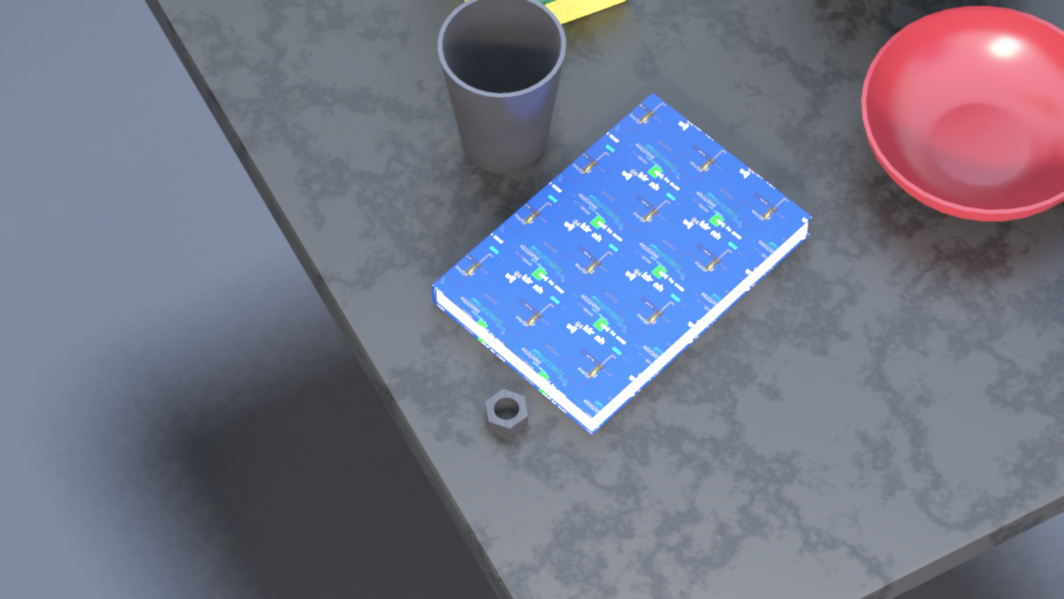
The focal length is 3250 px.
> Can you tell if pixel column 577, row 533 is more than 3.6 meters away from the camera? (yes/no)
No
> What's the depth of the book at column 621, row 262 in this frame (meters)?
Approximately 2.14 meters
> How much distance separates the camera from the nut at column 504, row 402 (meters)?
Approximately 2.10 meters
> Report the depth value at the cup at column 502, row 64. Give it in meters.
Approximately 2.20 meters
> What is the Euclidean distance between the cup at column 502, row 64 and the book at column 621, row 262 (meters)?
Approximately 0.17 meters
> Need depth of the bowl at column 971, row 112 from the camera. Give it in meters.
Approximately 2.22 meters
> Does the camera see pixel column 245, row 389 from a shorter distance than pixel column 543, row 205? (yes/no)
No
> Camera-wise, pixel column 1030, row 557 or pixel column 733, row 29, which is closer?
Pixel column 733, row 29
